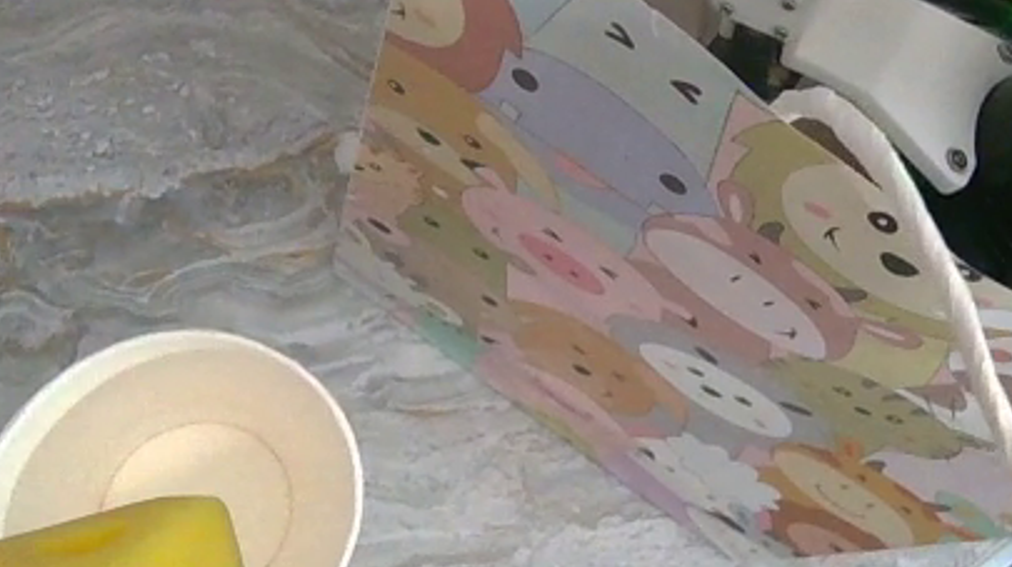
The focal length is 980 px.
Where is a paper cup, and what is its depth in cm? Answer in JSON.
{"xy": [171, 413], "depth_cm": 31.5}
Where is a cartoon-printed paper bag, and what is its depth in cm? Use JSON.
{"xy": [643, 256], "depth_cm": 24.0}
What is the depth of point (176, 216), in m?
0.382
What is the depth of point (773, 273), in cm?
21.5
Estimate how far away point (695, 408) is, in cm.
30.3
